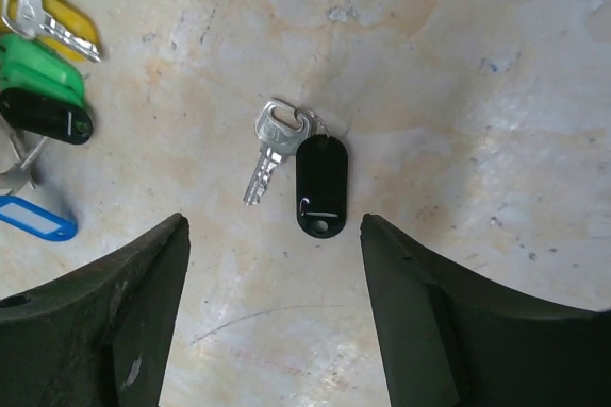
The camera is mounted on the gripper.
(1) Select the object farther from the gripper's fingertips: the blue tag or the metal key at (280, 139).
Solution: the blue tag
(2) To put the silver key at (10, 182) where the metal key at (280, 139) is, should it go right or left in the photo?
Solution: right
(3) After the gripper moves 4 cm in its pointing direction, are the fingertips beyond the point level with the silver key at (10, 182)?
Solution: nope
